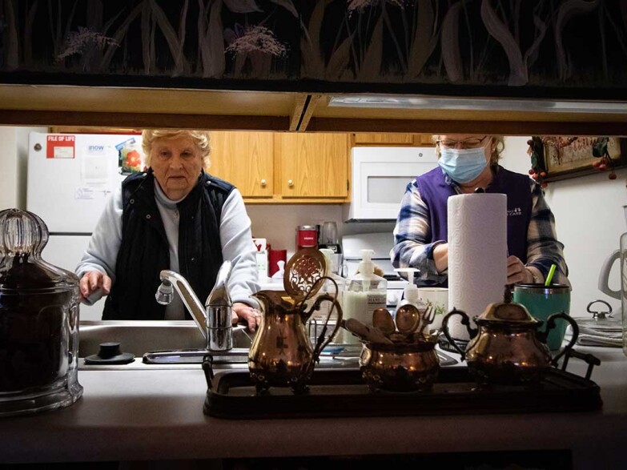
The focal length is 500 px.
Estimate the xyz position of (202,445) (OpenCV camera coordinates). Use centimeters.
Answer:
(-13, 25, 59)

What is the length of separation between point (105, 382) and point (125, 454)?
248mm

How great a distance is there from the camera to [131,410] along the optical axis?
0.67 meters

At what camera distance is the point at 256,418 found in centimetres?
64

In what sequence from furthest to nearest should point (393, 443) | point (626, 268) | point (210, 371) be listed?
1. point (626, 268)
2. point (210, 371)
3. point (393, 443)

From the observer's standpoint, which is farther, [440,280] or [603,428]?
[440,280]

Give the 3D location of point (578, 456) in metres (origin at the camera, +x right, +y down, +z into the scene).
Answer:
(0.44, 0.37, 0.83)

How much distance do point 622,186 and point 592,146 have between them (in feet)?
0.69

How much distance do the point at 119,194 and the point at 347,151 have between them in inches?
77.1

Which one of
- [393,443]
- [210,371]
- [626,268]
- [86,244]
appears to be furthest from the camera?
[86,244]

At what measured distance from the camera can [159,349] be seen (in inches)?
50.9

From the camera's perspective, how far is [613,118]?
3.73 ft

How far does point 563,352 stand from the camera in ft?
2.51

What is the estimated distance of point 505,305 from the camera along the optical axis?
746 mm

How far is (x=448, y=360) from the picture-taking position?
948mm

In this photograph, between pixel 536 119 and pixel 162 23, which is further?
pixel 536 119

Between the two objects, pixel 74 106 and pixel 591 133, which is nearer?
pixel 74 106

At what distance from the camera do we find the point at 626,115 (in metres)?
1.09

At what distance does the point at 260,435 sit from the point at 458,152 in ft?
4.49

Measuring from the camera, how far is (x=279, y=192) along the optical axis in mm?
3329

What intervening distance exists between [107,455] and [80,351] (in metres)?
0.76

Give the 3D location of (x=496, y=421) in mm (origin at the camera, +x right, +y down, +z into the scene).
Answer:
(235, 240, 646)

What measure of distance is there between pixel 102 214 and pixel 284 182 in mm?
1757
